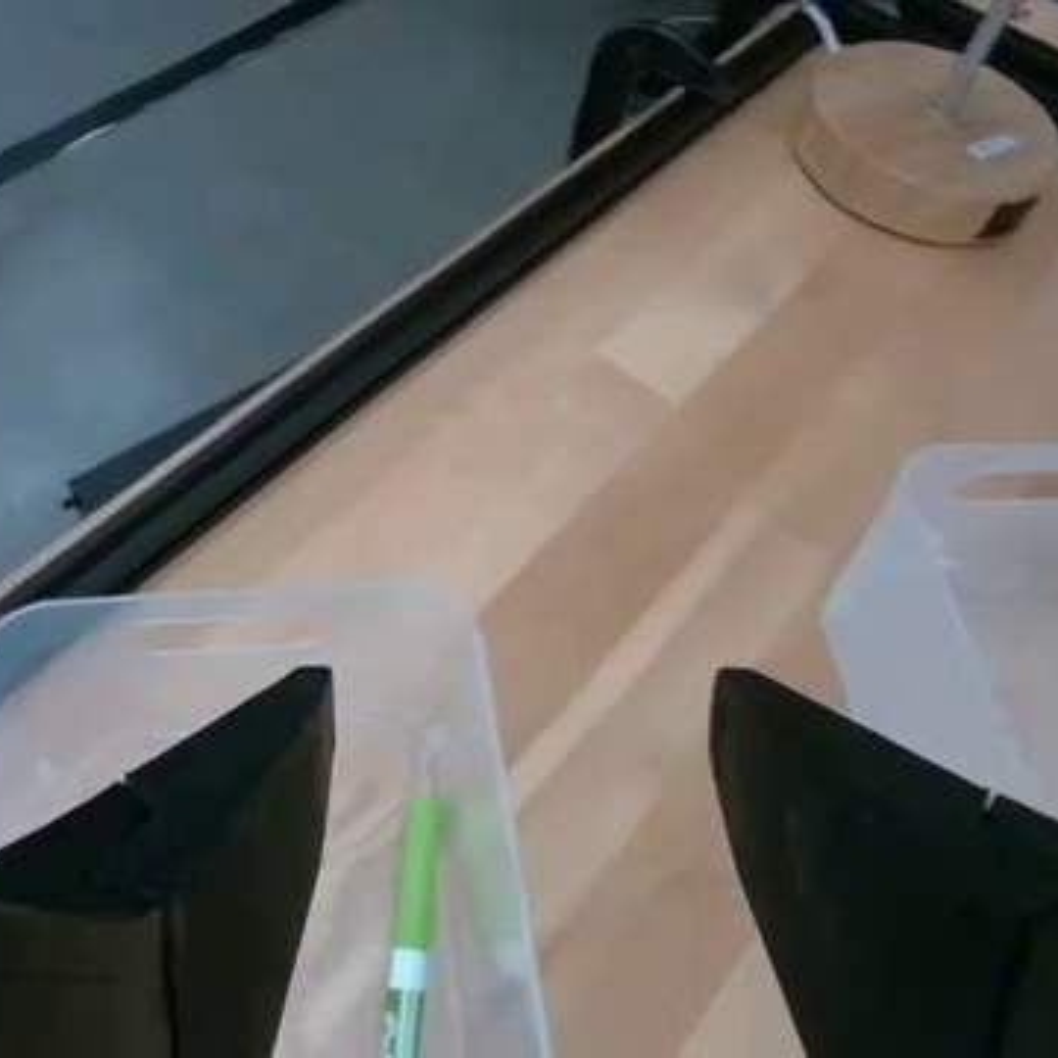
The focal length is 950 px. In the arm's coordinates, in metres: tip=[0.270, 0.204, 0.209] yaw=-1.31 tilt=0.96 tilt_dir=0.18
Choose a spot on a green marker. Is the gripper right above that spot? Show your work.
Green marker: pixel (409, 971)
Going straight down, the gripper lands at: (391, 1004)
Offset right in the image ≈ 0.005 m
Offset up in the image ≈ 0.010 m
Image right, in the arm's axes = (cos(yaw), sin(yaw)) = (cos(-1.31), sin(-1.31)) = (0.258, -0.966)
Image up, in the arm's axes = (-sin(yaw), cos(yaw)) = (0.966, 0.258)
Move = offset right × image right + offset up × image up = 0.005 × (0.258, -0.966) + 0.010 × (0.966, 0.258) = (0.011, -0.002) m
Goal = tip + move = (0.270, 0.204) + (0.011, -0.002) = (0.281, 0.202) m
Length of the move = √(0.011² + (-0.002)²) = 0.011 m
Lined up (within 0.02 m)? 0.011 < 0.02, so yes
